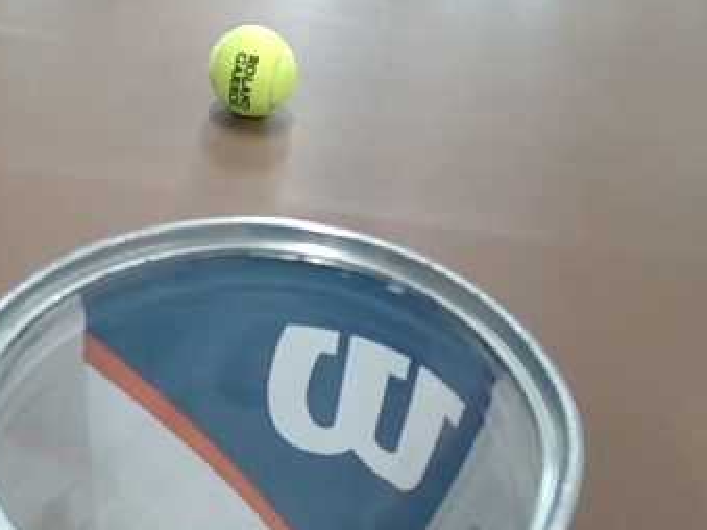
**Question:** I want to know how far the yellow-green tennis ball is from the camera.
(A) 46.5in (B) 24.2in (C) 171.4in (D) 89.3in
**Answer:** (B) 24.2in

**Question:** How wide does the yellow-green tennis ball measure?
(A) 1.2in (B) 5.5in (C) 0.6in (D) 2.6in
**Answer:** (D) 2.6in

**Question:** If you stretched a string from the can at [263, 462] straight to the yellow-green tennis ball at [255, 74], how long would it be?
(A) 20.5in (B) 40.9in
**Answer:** (A) 20.5in

